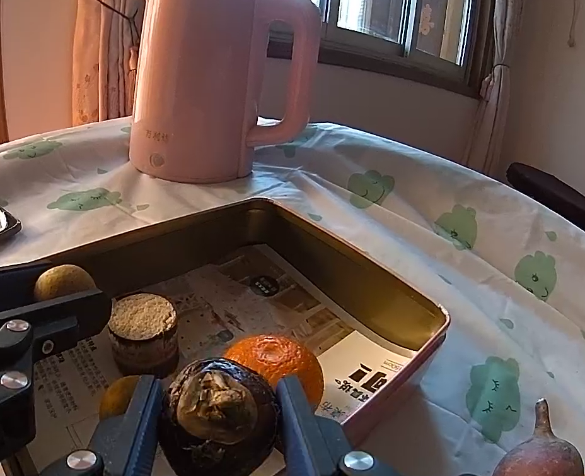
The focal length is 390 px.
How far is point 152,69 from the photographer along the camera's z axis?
0.339 metres

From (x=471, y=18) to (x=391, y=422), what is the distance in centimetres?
234.7

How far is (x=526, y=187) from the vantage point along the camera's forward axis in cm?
172.5

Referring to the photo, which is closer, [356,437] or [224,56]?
[356,437]

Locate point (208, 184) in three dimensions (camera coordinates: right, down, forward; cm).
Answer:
(-8.4, -5.5, 38.5)

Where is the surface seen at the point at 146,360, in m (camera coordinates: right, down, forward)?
(-0.064, 0.055, 0.158)

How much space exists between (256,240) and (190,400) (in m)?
0.182

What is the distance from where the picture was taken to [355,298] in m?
0.231

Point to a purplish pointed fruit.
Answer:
(533, 475)

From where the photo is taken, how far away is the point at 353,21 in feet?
4.732

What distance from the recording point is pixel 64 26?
29.29 inches

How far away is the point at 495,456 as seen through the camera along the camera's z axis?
6.34 inches

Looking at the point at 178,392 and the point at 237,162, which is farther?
the point at 237,162

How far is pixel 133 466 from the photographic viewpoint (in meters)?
0.067

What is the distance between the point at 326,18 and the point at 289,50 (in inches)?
10.22

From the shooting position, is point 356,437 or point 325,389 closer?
point 356,437

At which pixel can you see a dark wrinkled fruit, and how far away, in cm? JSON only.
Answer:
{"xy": [219, 422], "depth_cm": 9.3}

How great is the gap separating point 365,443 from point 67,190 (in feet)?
1.096

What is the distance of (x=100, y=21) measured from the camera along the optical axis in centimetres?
74.3
